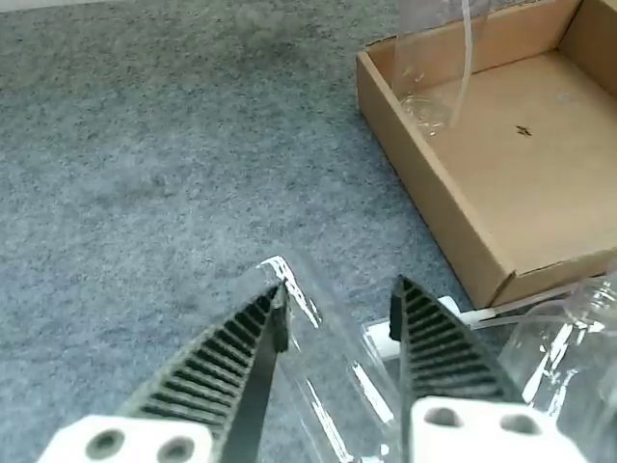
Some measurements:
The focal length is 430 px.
Pixel (251, 286) sits nine inches from the camera.
The actual distance between pixel (13, 126) and pixel (130, 115) is close to three inches.
Seen from the camera, the cardboard box at (424, 193) lies at a depth of nine inches.
Looking at pixel (450, 38) and pixel (13, 126), the camera sits closer to pixel (450, 38).
Comparing how far pixel (130, 115) and pixel (67, 277) are from the camera, the farther is pixel (130, 115).
Measured from the camera, the closer of pixel (230, 179) and pixel (180, 40) is pixel (230, 179).
The real-world distance between the cardboard box at (424, 193) and pixel (251, 286) is approximately four inches.
